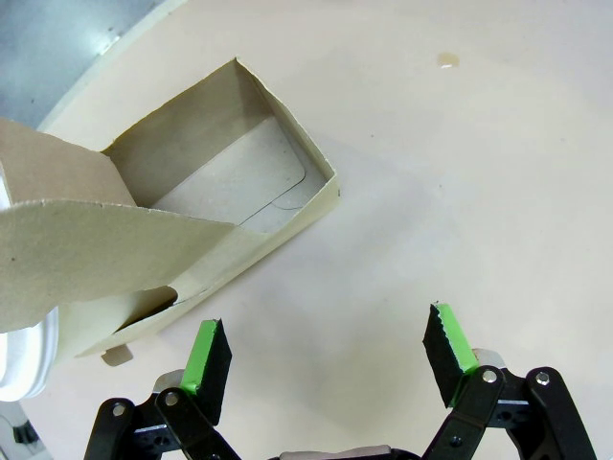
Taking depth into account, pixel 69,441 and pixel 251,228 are thirty-two centimetres apart.
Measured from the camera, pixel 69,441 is twenty-seven centimetres away.
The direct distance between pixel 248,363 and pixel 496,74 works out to thirty centimetres.
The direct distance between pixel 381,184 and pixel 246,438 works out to twenty-two centimetres.
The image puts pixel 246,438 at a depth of twenty-four centimetres.
